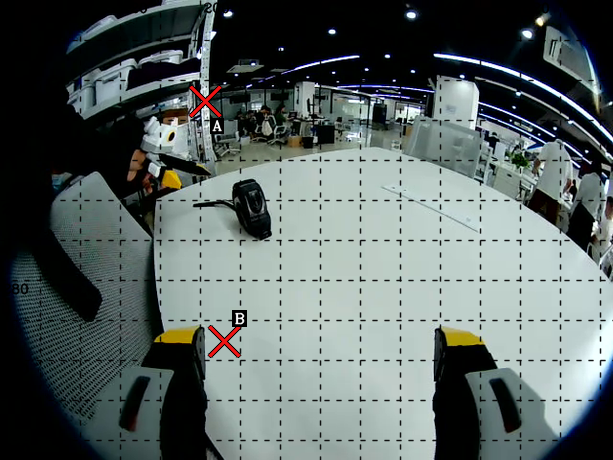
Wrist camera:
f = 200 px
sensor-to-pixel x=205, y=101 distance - 834 mm
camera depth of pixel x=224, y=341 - 186 mm
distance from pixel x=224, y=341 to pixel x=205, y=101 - 1208 mm
